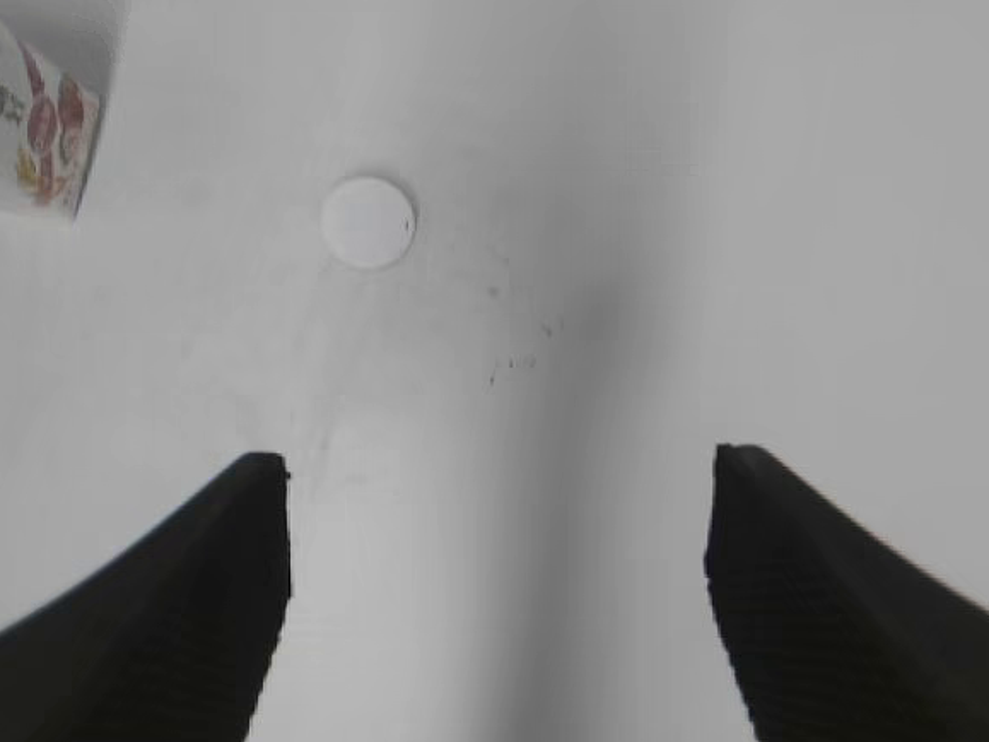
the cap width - 4.1 cm
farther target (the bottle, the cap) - the cap
